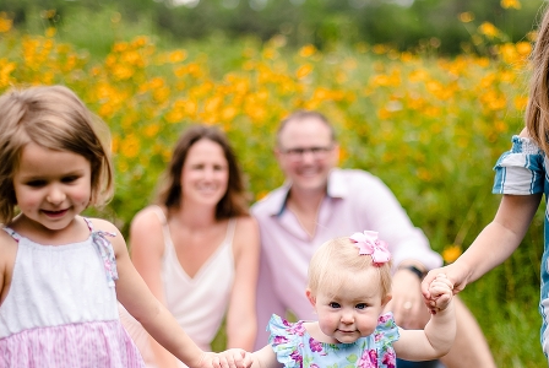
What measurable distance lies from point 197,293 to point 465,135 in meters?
1.90

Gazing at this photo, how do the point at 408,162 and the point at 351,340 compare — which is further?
the point at 408,162

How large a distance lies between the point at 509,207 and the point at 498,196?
2273 millimetres

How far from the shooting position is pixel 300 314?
3.90 m

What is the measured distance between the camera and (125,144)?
481 centimetres

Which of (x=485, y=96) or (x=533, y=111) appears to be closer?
(x=533, y=111)

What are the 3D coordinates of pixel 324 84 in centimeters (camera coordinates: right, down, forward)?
(40, -80, 710)

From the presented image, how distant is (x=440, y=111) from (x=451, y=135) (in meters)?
0.18

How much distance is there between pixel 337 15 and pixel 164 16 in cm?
661

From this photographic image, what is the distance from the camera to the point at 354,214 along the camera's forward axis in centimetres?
387

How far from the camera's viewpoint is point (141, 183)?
15.4 feet

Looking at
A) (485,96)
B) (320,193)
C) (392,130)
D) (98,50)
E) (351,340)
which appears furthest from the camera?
(98,50)

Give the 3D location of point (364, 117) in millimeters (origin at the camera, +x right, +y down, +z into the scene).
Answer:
(624, -462, 6102)

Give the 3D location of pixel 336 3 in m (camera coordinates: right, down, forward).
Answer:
(1.44, -4.19, 20.60)

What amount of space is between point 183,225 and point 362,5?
17.2m

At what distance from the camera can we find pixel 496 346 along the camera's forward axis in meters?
4.09

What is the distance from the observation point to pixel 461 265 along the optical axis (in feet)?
7.08

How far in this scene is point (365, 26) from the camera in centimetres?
1908

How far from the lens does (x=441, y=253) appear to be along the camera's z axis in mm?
4685

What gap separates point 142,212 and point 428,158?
1.89 metres

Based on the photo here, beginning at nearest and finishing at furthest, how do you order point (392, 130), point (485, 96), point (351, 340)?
1. point (351, 340)
2. point (485, 96)
3. point (392, 130)

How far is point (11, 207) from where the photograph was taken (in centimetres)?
212

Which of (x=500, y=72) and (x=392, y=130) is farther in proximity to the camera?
(x=392, y=130)
